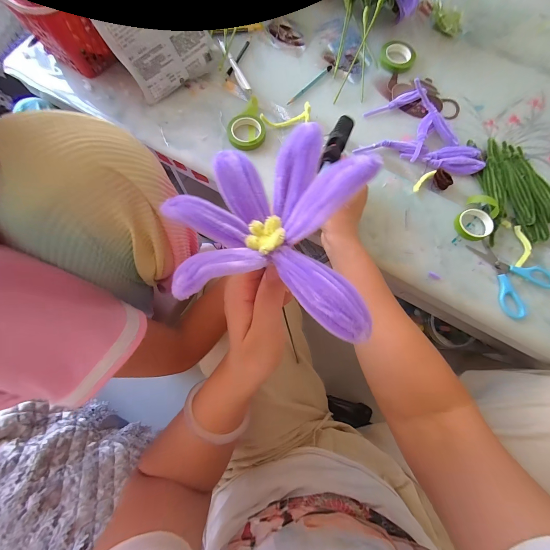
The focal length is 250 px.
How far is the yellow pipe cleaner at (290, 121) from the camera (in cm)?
42.6
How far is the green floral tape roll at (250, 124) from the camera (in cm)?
42.6
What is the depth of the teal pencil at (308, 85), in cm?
45.9
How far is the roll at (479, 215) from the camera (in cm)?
39.1
